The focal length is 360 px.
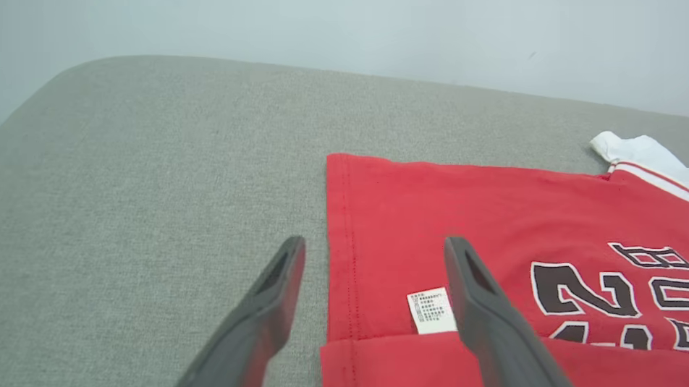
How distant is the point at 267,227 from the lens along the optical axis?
0.252 metres

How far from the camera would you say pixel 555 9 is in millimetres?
541

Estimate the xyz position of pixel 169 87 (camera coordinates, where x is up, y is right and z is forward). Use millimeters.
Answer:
(109, -179, 376)

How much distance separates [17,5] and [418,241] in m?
0.701

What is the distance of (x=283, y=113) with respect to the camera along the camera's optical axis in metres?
0.351

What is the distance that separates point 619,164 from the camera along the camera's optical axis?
31.4 cm

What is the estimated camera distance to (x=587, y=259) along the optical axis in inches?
9.67

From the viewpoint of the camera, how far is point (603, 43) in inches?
22.70

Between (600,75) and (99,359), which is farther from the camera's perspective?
(600,75)

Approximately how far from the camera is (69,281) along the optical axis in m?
0.220

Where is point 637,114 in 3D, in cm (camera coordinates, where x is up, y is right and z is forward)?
(11.3, 41.3, 46.5)

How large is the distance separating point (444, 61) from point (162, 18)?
0.452 metres

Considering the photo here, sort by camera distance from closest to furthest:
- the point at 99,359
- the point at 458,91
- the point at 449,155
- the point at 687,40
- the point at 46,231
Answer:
the point at 99,359 → the point at 46,231 → the point at 449,155 → the point at 458,91 → the point at 687,40

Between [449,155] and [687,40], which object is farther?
[687,40]

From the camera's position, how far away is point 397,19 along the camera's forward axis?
0.557 meters

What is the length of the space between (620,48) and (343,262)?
0.667 metres

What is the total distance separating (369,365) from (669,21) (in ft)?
2.467

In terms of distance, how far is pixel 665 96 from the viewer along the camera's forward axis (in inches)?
25.27

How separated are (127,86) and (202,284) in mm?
265

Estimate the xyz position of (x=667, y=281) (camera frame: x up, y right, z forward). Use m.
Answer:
(-0.066, 0.243, 0.240)

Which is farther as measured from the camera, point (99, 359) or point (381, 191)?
point (381, 191)

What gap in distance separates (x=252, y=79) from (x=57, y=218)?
0.225 metres

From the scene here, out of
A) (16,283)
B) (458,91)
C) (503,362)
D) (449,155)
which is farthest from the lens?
(458,91)
